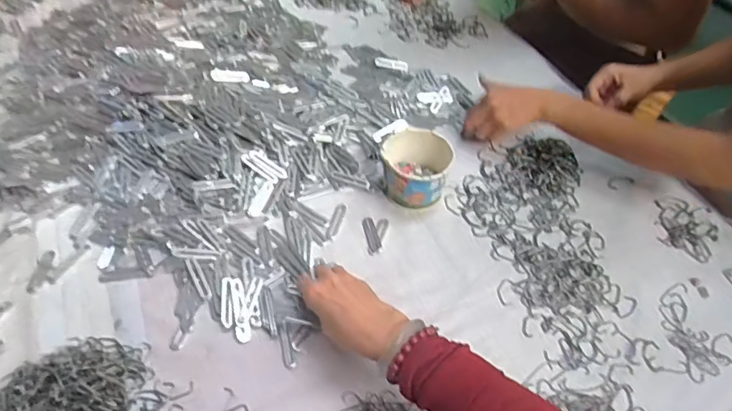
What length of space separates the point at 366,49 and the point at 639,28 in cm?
51.1

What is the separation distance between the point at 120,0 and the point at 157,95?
1.308 ft

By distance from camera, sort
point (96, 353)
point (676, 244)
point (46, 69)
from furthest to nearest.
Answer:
point (46, 69) → point (676, 244) → point (96, 353)

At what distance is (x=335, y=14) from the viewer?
40.20 inches

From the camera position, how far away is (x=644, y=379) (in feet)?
1.85

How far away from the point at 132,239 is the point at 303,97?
12.81 inches

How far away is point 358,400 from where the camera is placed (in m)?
0.53

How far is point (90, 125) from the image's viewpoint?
2.476 feet

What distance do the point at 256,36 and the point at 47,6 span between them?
0.42 m

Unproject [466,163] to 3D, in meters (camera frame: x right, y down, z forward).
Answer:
(0.148, -0.061, 0.752)

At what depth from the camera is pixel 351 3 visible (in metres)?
1.04

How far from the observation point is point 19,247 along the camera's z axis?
0.64 metres

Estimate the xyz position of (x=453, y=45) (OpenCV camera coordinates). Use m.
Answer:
(0.164, -0.298, 0.956)

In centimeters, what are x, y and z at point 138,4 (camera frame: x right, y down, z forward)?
(-44.1, -38.9, 100.3)

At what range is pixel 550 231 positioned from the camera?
0.68 m

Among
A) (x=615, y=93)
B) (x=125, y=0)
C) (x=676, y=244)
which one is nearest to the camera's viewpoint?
(x=676, y=244)

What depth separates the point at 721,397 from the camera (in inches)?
22.30

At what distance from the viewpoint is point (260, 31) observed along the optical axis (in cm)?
92.5

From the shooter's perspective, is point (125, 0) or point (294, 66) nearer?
point (294, 66)

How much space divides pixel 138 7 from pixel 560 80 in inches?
31.35

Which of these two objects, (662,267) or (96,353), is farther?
(662,267)

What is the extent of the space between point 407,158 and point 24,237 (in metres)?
0.50

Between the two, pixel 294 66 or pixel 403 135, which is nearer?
pixel 403 135
